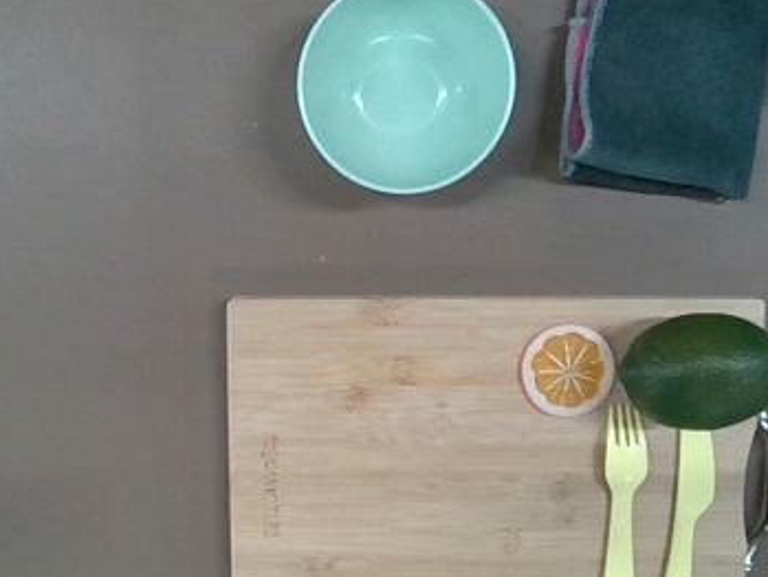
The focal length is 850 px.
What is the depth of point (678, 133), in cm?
49.7
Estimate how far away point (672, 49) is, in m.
0.498
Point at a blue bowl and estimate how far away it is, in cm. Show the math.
Position in the image: (403, 89)
Edges: (328, 161), (484, 5)
Size in pixels = √((484 − 328)² + (161 − 5)²) = 221 px
Physical size ≈ 12.1 cm
Distance from the camera = focal length × physical size / size in pixels = 850 × 12.1 / 221 = 46.5 cm
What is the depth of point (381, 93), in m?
0.513
